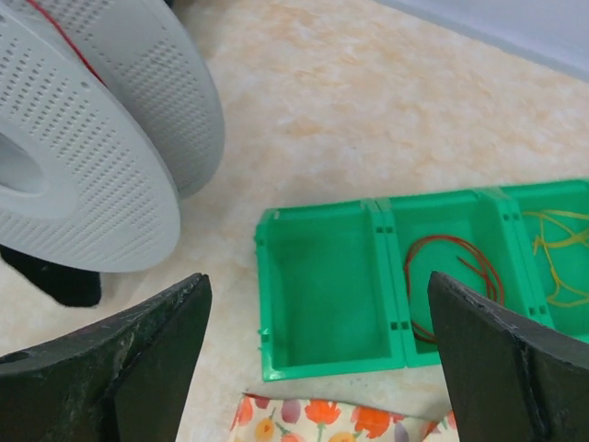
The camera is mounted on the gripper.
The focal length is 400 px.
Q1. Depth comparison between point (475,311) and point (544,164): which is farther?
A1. point (544,164)

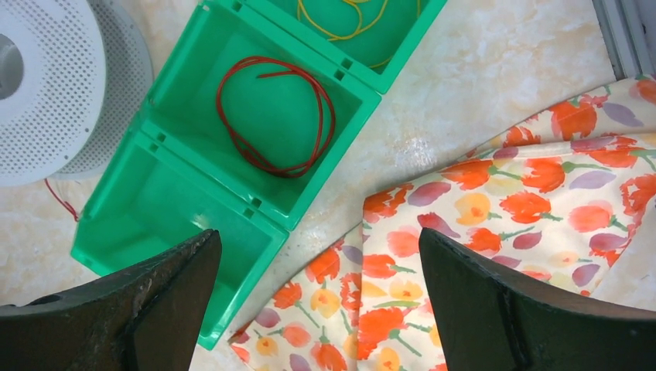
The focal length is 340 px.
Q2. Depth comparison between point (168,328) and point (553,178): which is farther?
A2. point (553,178)

